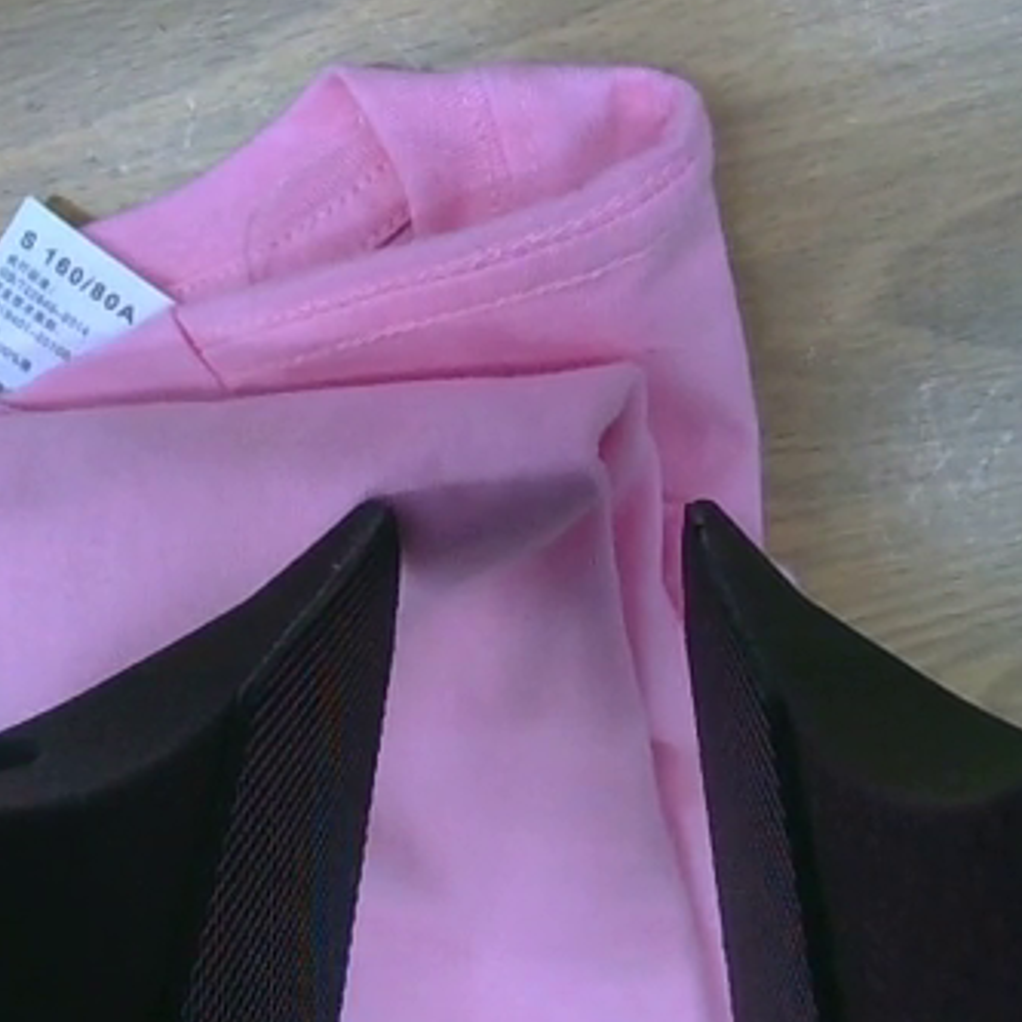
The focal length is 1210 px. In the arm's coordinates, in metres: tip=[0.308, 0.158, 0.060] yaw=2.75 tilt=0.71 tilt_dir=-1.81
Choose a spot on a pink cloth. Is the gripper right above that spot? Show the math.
Pink cloth: pixel (455, 308)
Spot straight below the gripper: (559, 487)
Gap right in the image: about -0.015 m
Gap up in the image: about 0.025 m
Image right, in the arm's axes = (cos(yaw), sin(yaw)) = (cos(2.75), sin(2.75)) = (-0.924, 0.382)
Image up, in the arm's axes = (-sin(yaw), cos(yaw)) = (-0.382, -0.924)
Move = gap right * image right + gap up * image up = -0.015 * (-0.924, 0.382) + 0.025 * (-0.382, -0.924) = (0.004, -0.029) m
New position = tip + move = (0.308, 0.158) + (0.004, -0.029) = (0.312, 0.129) m
Distance to move = sqrt(0.004^2 + (-0.029)^2) = 0.029 m
Lined up (within 0.02 m)? 0.029 >= 0.02, so no
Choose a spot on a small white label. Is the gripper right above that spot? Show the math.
Small white label: pixel (53, 299)
Spot straight below the gripper: (559, 487)
Gap right in the image: about -0.084 m
Gap up in the image: about 0.025 m
Image right, in the arm's axes = (cos(yaw), sin(yaw)) = (cos(2.75), sin(2.75)) = (-0.924, 0.382)
Image up, in the arm's axes = (-sin(yaw), cos(yaw)) = (-0.382, -0.924)
Move = gap right * image right + gap up * image up = -0.084 * (-0.924, 0.382) + 0.025 * (-0.382, -0.924) = (0.068, -0.055) m
New position = tip + move = (0.308, 0.158) + (0.068, -0.055) = (0.376, 0.103) m
Distance to move = sqrt(0.068^2 + (-0.055)^2) = 0.087 m
Lined up (within 0.02 m)? 0.087 >= 0.02, so no
